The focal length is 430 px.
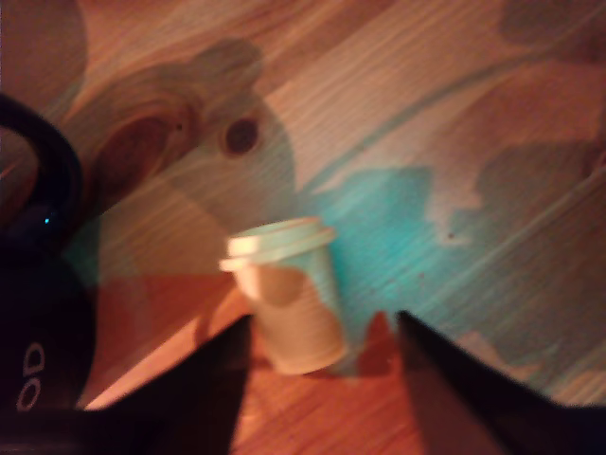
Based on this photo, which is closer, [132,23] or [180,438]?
[180,438]

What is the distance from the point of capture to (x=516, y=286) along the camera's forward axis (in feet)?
0.489

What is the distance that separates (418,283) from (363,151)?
51 millimetres

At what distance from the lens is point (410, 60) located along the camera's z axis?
15.7 cm

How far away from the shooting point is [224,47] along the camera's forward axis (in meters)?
0.159

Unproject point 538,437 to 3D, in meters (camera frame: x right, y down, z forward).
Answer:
(0.034, 0.030, 0.062)

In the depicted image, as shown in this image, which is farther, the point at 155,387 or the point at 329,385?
the point at 329,385

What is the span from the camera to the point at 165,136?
0.157 meters

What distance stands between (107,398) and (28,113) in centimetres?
9.6

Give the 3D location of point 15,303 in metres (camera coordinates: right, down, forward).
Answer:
(-0.078, 0.021, 0.117)

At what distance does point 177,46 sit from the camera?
0.160 m

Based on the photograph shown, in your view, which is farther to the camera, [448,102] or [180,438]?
[448,102]

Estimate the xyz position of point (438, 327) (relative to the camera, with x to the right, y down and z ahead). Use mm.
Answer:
(47, 34, 148)

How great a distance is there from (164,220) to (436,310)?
10.0cm

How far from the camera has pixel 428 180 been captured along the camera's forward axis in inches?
6.03

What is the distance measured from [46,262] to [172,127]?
0.062 metres

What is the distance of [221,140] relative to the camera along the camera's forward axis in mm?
156

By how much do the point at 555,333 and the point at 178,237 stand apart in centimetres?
13.4

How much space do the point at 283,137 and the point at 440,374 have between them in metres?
0.096

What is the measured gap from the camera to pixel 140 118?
6.21 inches

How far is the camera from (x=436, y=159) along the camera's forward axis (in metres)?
0.154
